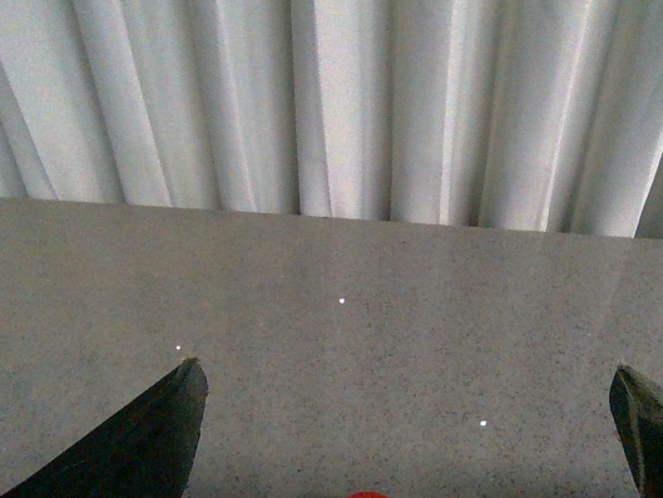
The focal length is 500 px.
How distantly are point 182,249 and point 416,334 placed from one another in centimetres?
34.4

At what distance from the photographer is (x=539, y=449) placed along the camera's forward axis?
1.199 ft

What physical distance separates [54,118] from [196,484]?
575 millimetres

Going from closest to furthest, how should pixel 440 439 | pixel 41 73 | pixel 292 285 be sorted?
pixel 440 439 → pixel 292 285 → pixel 41 73

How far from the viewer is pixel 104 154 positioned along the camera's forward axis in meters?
0.76

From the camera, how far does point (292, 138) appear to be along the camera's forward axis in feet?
2.28

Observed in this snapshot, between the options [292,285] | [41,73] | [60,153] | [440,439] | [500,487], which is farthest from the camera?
[60,153]

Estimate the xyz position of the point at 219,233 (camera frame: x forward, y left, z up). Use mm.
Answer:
(714, 156, 20)

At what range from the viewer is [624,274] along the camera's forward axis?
590 millimetres

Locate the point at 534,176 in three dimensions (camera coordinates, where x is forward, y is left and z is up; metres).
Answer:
(0.646, -0.266, 0.095)

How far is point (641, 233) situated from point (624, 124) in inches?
7.28

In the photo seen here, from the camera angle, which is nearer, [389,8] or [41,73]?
[389,8]

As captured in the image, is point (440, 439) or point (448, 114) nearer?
point (440, 439)

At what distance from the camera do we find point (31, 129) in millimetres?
708

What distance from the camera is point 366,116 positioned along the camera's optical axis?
0.67 meters

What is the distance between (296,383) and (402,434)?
0.354ft

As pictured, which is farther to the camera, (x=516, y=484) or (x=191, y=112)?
(x=191, y=112)

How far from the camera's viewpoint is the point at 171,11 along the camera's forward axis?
63.0cm

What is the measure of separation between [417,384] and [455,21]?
1.326ft

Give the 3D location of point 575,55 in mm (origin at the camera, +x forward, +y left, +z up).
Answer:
(568, -281, 222)

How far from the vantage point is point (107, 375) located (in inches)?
18.12

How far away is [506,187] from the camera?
0.67 metres

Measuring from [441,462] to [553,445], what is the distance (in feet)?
0.29
